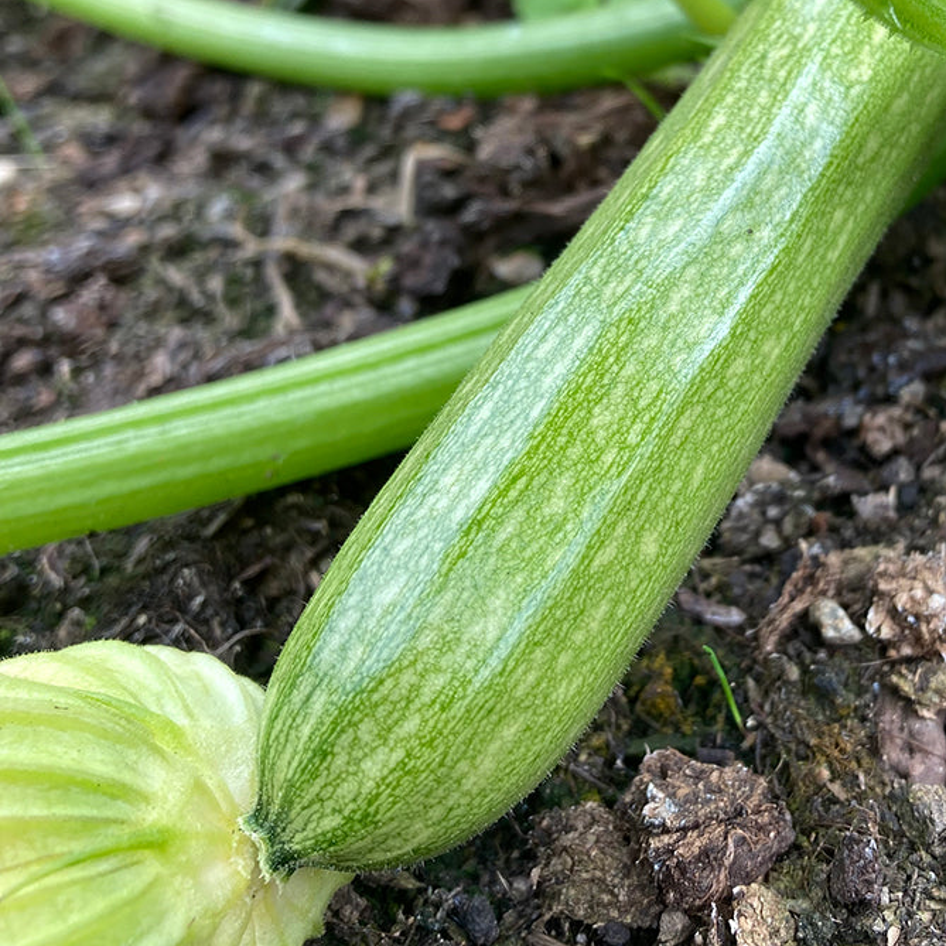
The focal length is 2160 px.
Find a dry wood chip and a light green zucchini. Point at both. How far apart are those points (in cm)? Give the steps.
Dry wood chip: at (704, 826), depth ≈ 32.9 cm
Light green zucchini: at (591, 443), depth ≈ 31.7 cm
Gap across the image ≈ 6.1 cm
Depth gap = 32.9 - 31.7 = 1.2 cm
Total distance = sqrt(gap across the image^2 + depth gap^2) = sqrt(6.1^2 + 1.2^2) = 6.2 cm
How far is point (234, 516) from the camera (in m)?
0.386
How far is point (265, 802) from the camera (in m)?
0.302
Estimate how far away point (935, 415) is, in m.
0.400
